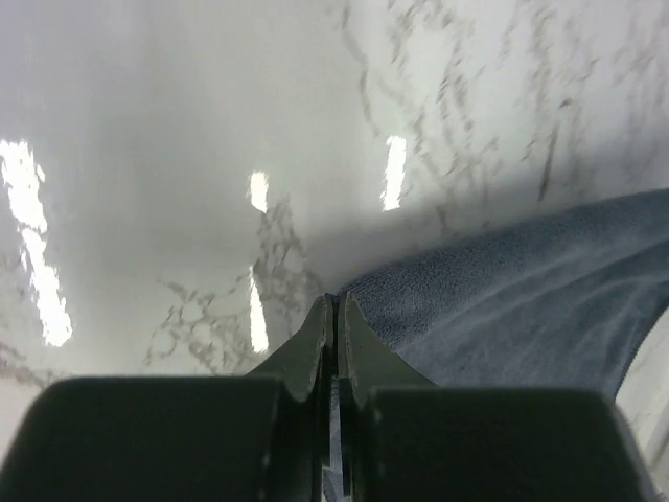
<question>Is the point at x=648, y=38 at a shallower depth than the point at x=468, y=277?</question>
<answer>No</answer>
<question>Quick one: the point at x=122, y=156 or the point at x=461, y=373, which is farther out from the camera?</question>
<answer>The point at x=461, y=373</answer>
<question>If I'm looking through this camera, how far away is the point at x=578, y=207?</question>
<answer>Approx. 23.7 centimetres</answer>
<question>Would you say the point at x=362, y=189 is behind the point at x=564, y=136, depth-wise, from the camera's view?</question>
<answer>No</answer>
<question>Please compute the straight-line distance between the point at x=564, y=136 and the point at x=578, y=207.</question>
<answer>Approx. 4.4 centimetres</answer>
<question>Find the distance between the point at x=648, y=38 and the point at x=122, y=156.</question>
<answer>Approx. 26.8 centimetres</answer>
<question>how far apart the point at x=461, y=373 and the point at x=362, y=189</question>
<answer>Approx. 13.7 centimetres</answer>
